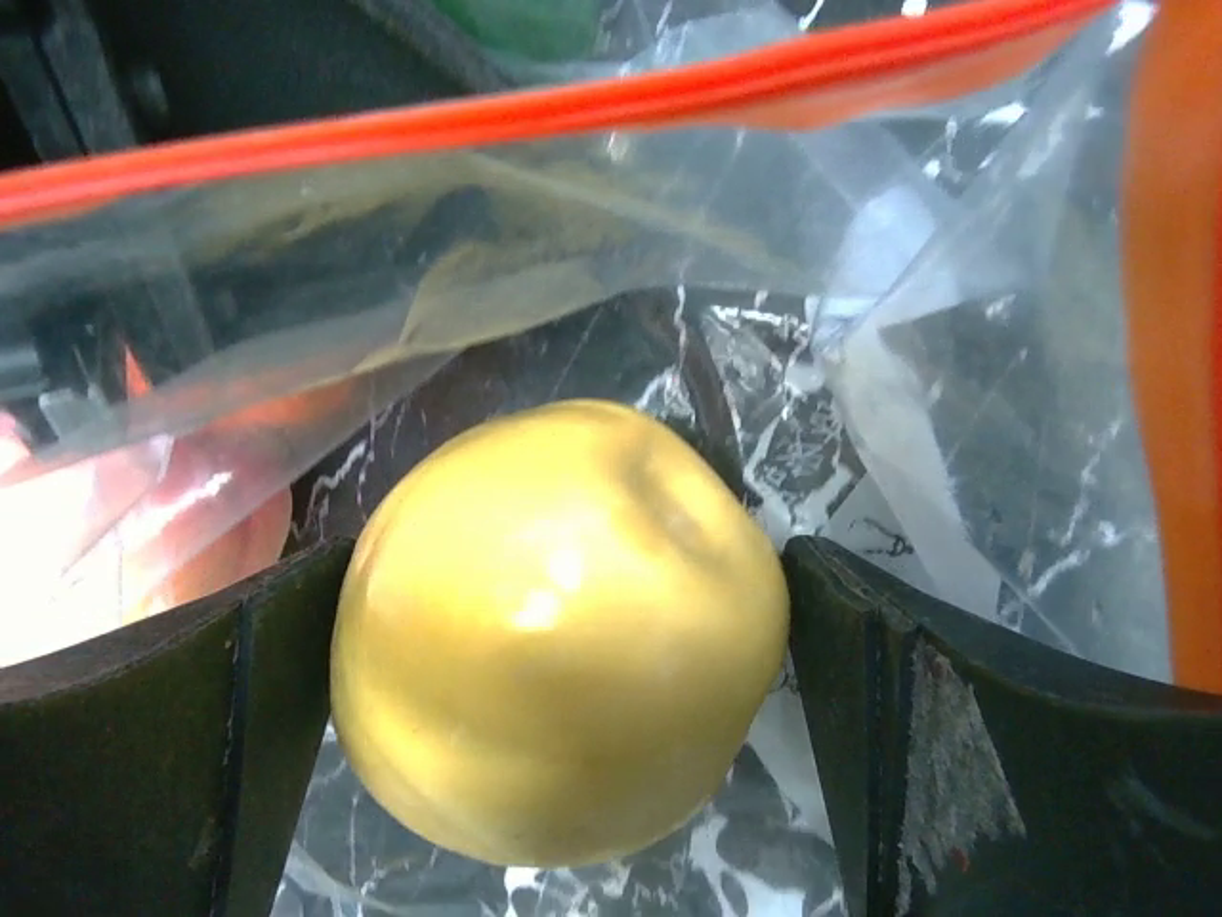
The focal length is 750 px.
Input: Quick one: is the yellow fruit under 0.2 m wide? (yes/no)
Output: Yes
